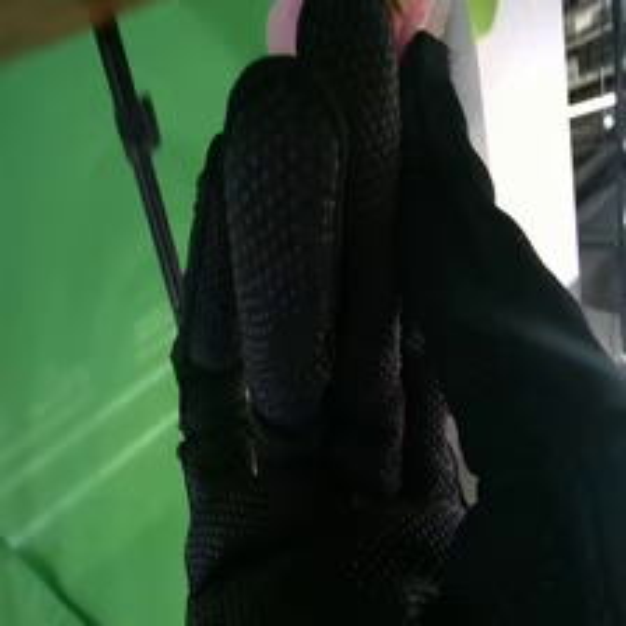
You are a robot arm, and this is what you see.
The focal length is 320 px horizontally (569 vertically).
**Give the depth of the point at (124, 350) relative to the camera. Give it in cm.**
108 cm

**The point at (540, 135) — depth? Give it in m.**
2.74 m

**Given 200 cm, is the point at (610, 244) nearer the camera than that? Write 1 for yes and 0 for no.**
0

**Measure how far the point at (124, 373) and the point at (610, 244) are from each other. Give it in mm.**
4514 mm

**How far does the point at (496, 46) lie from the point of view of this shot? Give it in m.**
2.47 m

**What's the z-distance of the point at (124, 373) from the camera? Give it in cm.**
109 cm

